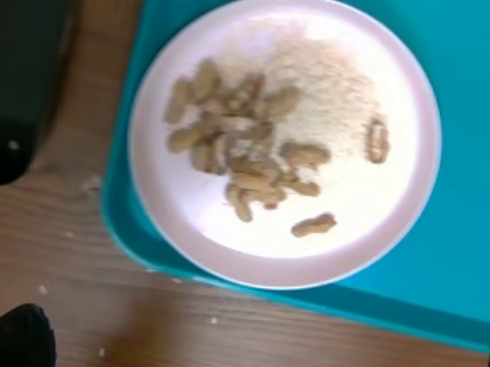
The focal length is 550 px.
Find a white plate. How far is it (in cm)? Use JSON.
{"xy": [250, 252], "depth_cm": 36.3}
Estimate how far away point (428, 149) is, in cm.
33.6
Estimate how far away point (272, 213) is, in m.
0.36
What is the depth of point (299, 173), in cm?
33.8
